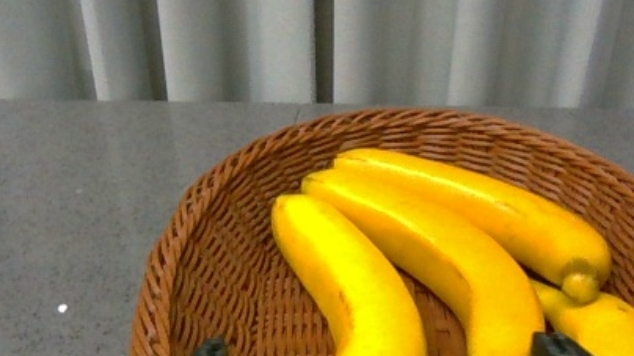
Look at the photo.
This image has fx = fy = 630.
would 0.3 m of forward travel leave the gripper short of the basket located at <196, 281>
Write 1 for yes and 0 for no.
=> 0
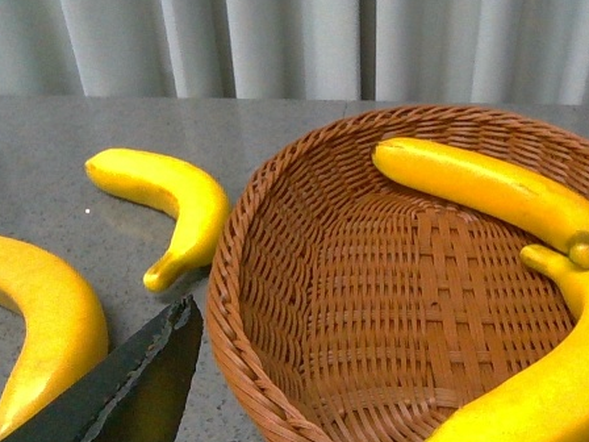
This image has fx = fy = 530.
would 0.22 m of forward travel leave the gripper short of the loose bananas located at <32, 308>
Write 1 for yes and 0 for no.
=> 0
